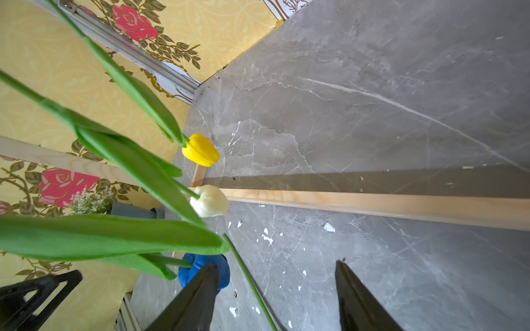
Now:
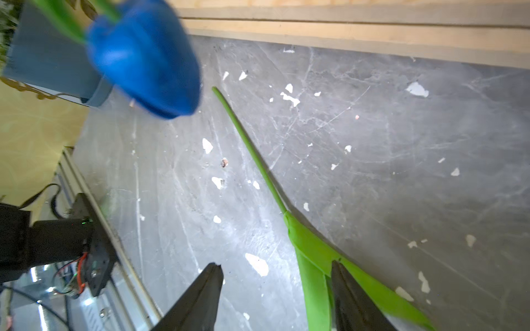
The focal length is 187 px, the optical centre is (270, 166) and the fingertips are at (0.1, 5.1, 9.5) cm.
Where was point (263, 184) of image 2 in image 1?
[261, 309]
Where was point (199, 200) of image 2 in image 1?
[222, 330]
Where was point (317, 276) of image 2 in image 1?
out of view
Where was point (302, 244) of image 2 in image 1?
out of view
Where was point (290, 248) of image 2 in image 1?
out of view
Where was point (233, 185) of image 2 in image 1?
[243, 312]
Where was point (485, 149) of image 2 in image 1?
[370, 265]
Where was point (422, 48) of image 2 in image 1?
[325, 206]
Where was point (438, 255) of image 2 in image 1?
out of view
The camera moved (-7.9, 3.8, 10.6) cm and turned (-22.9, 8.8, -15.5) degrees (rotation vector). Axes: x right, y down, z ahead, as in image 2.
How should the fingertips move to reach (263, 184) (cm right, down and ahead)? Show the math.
Same point in image 1: (261, 309)
Lens distortion: small
Without the rotation = (261, 309) rotated by (22.9, -8.8, 15.5) degrees = (213, 208)
Parallax in x = 213 − 263 = -50 px
Pixels from centre = 213 − 270 = -57 px
Depth = (focal length × move right − pixels from centre × move ahead) / parallax = (187 × (-7.9) − (-57) × 10.6) / (-50) = (-1477.3 − (-604.2)) / (-50) = -873.1 / (-50) = 17.5 cm
Right of the camera ≈ -0.6 cm
Down from the camera ≈ 1.5 cm
Offset = (right, down, depth) − fingertips = (-0.6, 1.5, 17.5) − (0.1, 5.1, 9.5) = (-0.7, -3.6, 8.0) cm
Would closing now pinch that exact spot? no
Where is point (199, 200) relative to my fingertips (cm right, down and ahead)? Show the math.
Same point in image 1: (222, 330)
Lens distortion: small
Without the rotation = (222, 330) rotated by (22.9, -8.8, 15.5) degrees = (176, 216)
Parallax in x = 176 − 199 = -23 px
Pixels from centre = 176 − 270 = -94 px
Depth = (focal length × move right − pixels from centre × move ahead) / parallax = (187 × (-7.9) − (-94) × 10.6) / (-23) = (-1477.3 − (-996.4)) / (-23) = -480.9 / (-23) = 20.9 cm
Right of the camera ≈ -8.0 cm
Down from the camera ≈ 3.6 cm
Offset = (right, down, depth) − fingertips = (-8.0, 3.6, 20.9) − (0.1, 5.1, 9.5) = (-8.1, -1.5, 11.4) cm
Would closing now pinch that exact spot? no
